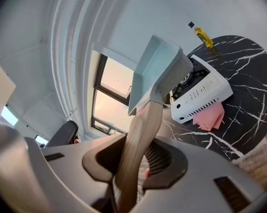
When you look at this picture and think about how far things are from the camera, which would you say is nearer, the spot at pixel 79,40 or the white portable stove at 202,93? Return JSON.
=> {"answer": "white portable stove at 202,93"}
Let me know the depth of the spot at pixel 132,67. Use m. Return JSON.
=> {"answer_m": 0.944}
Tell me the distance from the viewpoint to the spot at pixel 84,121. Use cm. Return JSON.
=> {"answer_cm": 269.3}
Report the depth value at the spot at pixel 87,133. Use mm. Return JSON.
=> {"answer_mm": 3606}
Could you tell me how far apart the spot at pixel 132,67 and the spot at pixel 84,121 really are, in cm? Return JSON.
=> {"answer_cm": 288.9}
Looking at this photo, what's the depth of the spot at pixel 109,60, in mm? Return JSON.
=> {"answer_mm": 1222}
